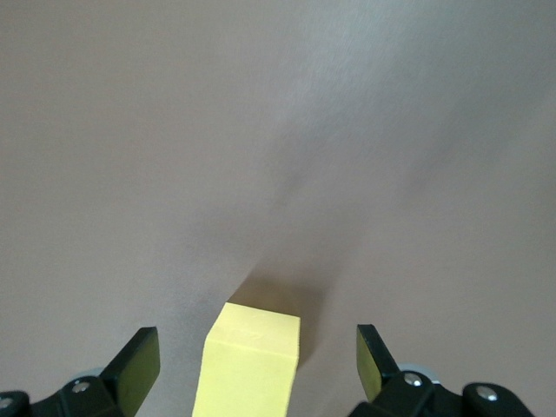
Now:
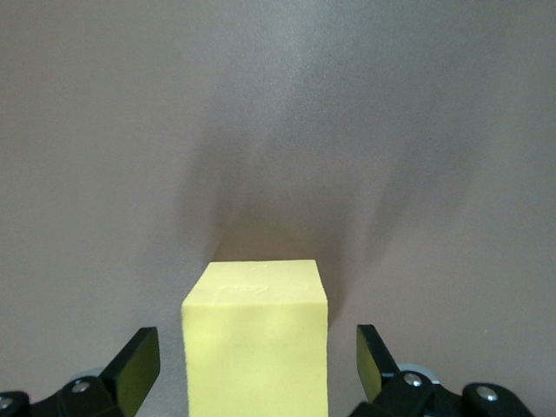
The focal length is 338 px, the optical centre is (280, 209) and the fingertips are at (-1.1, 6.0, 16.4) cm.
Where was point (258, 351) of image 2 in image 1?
[247, 378]
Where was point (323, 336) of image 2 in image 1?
[290, 378]
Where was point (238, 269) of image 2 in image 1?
[244, 314]
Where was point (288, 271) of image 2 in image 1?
[278, 324]
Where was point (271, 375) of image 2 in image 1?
[252, 395]
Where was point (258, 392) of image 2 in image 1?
[241, 404]
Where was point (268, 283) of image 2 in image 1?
[263, 332]
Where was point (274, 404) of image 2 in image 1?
[250, 414]
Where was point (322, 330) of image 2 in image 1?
[290, 375]
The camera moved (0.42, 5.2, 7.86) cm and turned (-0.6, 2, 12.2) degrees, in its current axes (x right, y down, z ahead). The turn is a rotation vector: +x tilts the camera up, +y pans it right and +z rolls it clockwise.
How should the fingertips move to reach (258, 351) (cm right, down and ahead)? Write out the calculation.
Match in image 1: (247, 378)
Lens distortion: small, but there's too little parallax to triangulate reliably
Estimated depth: about 14.6 cm
Right of the camera = (x - centre x) * depth / focal length = (258 - 280) * 14.6 / 338 = -1.0 cm
Down from the camera = (y - centre y) * depth / focal length = (351 - 209) * 14.6 / 338 = 6.1 cm
From the fingertips = (right, down, depth) - fingertips = (-1.0, 6.1, 14.6) - (-1.1, 6.0, 16.4) = (0.1, 0.1, -1.8) cm
Between the fingers? yes
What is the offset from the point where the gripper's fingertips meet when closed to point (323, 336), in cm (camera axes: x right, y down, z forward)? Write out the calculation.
Match in image 1: (290, 378)
Lens distortion: small
Without the rotation = (290, 378) rotated by (0.6, -2, -12.2) degrees = (313, 369)
Disparity in y = 369 - 336 = 33 px
Pixels from centre = 369 - 209 = 160 px
Depth = (focal length * move down - pixels from centre * move ahead) / disparity = (338 * 5.2 - 160 * 7.86) / 33 = (1757.6 - 1257.6) / 33 = 500 / 33 = 15.2 cm
Right of the camera = (x - centre x) * depth / focal length = (323 - 280) * 15.2 / 338 = 1.9 cm
Down from the camera = (y - centre y) * depth / focal length = (336 - 209) * 15.2 / 338 = 5.7 cm
From the fingertips = (right, down, depth) - fingertips = (1.9, 5.7, 15.2) - (-1.1, 6.0, 16.4) = (3.0, -0.3, -1.2) cm
Between the fingers? maybe
